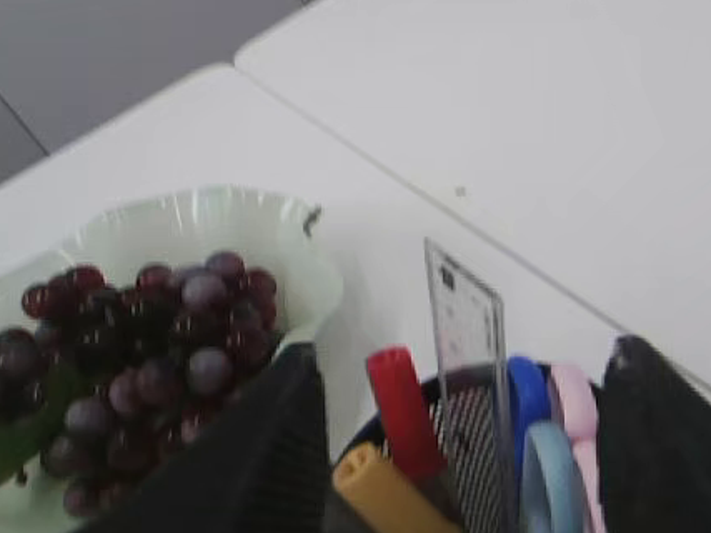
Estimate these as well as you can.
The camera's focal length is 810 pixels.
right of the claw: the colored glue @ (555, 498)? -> yep
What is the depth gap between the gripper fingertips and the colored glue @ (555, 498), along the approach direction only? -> 2.2 centimeters
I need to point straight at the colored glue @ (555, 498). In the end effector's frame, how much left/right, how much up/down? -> 2.0 centimeters to the right, then 4.9 centimeters down
